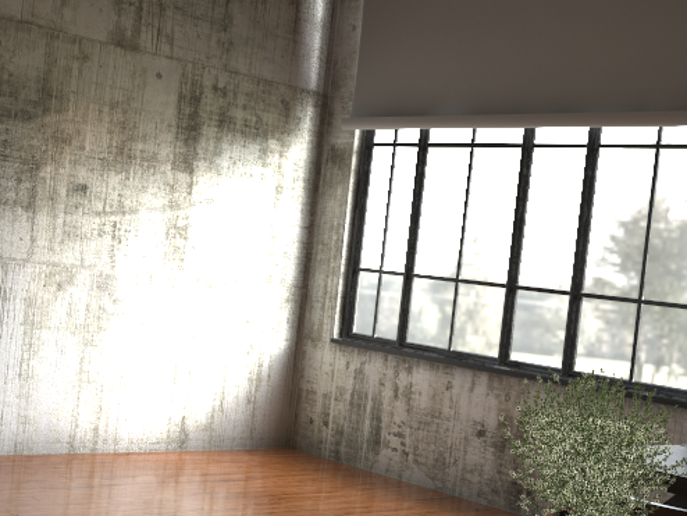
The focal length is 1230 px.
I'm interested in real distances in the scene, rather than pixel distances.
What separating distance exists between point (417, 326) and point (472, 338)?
1.99ft

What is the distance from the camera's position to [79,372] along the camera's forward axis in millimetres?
9307

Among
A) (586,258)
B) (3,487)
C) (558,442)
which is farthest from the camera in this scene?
(586,258)

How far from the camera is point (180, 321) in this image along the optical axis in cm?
983

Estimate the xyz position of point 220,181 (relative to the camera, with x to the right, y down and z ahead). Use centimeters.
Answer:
(-97, -61, 998)

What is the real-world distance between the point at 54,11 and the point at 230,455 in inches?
143

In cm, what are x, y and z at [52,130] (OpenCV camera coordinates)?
(-207, -91, 905)

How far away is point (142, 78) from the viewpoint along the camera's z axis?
9483 millimetres

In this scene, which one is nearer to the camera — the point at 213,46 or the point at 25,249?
the point at 25,249

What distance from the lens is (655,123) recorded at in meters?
7.81

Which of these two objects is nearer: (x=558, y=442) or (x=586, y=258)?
(x=558, y=442)

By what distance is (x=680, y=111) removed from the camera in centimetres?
767

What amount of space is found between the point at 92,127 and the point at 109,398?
203cm

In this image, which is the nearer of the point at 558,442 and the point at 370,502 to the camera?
the point at 558,442

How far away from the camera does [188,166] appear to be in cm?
978

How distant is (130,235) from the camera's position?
31.2ft

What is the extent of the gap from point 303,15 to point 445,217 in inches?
86.7

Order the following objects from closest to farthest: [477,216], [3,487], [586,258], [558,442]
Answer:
[558,442] < [3,487] < [586,258] < [477,216]

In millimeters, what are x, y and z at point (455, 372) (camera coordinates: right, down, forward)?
(839, 855, 9180)

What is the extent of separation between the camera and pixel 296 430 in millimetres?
10570

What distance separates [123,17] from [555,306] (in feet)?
12.6

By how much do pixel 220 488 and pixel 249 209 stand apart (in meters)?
2.61

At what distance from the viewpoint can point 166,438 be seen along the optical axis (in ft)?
32.2
